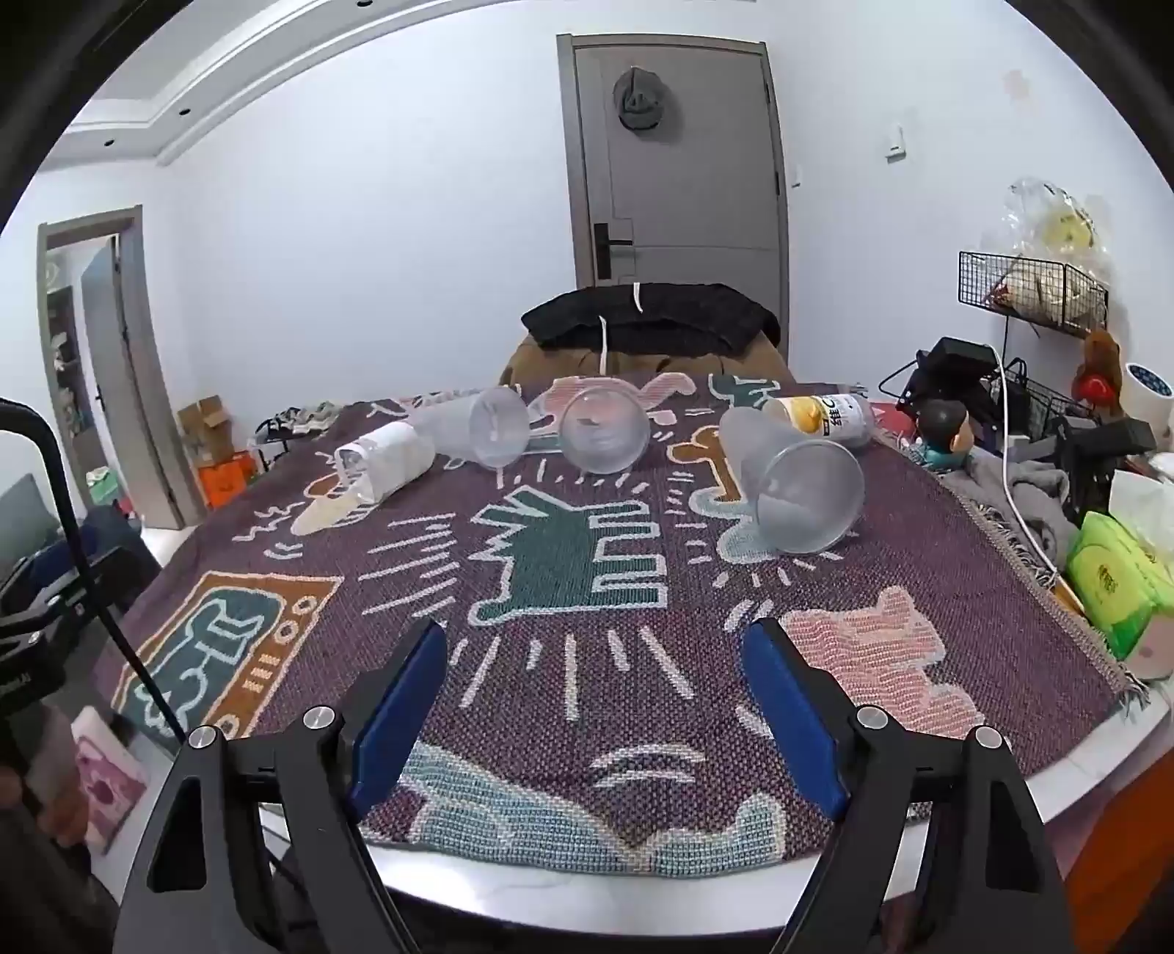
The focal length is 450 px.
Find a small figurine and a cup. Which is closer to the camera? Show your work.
Small figurine: pixel (943, 422), depth ≈ 36.0 cm
Cup: pixel (486, 428), depth ≈ 45.1 cm
Comparison: 36.0 < 45.1
Closer: small figurine
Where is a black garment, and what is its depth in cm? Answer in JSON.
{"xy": [687, 319], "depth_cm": 77.4}
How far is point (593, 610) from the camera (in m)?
0.28
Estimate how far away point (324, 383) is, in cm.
190.1
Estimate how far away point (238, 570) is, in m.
0.33
